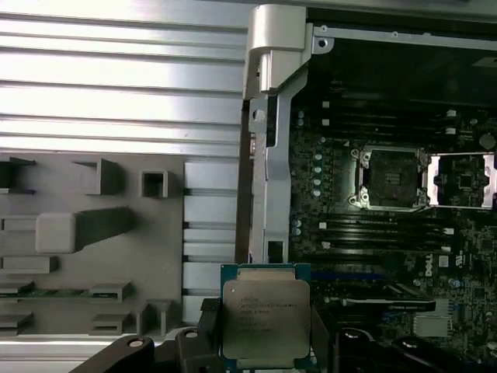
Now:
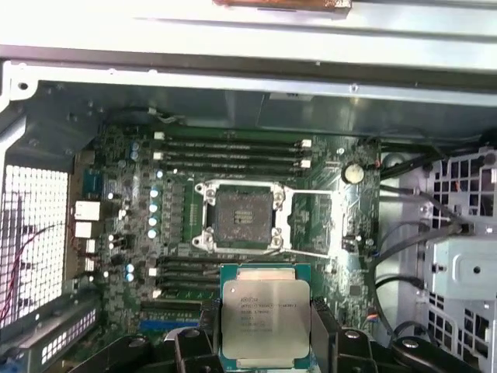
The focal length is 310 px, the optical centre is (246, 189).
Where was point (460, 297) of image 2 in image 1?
out of view
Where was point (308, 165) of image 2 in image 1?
[454, 132]
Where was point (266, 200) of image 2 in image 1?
[412, 164]
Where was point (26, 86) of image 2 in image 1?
[323, 44]
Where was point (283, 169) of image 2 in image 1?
[424, 137]
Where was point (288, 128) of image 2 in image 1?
[433, 100]
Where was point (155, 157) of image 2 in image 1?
[324, 123]
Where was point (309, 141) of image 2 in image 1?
[454, 112]
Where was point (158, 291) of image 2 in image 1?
[328, 243]
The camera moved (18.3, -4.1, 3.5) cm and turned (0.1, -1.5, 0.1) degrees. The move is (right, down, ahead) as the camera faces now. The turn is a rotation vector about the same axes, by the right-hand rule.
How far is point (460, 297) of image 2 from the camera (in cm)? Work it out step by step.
Same point in image 1: out of view, so can't triangulate
Estimated depth ≈ 24.3 cm
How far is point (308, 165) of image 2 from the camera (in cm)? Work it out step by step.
Same point in image 1: (454, 132)
Lens distortion: small
Corrected for the turn = (454, 132) rotated by (-0.1, 1.5, -0.1) degrees = (466, 131)
Disparity in x = 466 − 308 = 158 px
Pixels from centre = 466 − 246 = 220 px
Depth = (focal length × move right − pixels from centre × move ahead) ÷ disparity = (310 × 18.3 − 220 × 3.5) ÷ 158 = (5673 − 770) ÷ 158 = 4903 ÷ 158 = 31.0 cm
